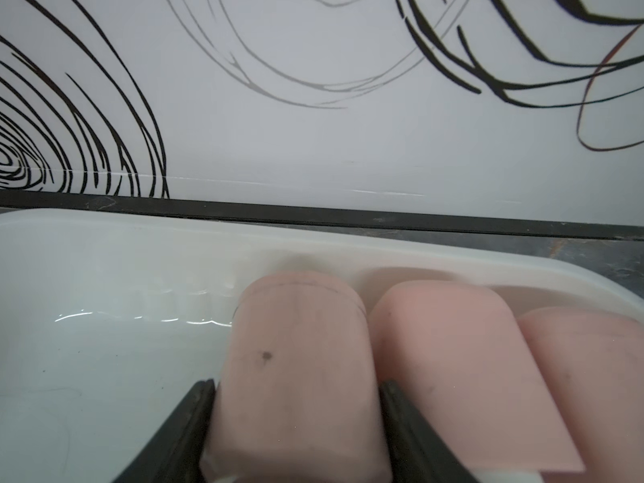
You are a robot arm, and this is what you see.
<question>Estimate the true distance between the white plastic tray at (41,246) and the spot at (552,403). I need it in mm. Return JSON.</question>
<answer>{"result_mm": 226}</answer>
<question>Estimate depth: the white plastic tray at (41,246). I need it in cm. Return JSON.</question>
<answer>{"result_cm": 12.1}</answer>
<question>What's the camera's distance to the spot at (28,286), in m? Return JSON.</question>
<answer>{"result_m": 0.127}</answer>
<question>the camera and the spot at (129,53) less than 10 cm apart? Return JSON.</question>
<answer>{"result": false}</answer>
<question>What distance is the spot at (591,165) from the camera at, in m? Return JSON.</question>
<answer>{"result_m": 0.284}</answer>
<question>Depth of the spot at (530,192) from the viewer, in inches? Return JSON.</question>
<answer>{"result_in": 11.8}</answer>
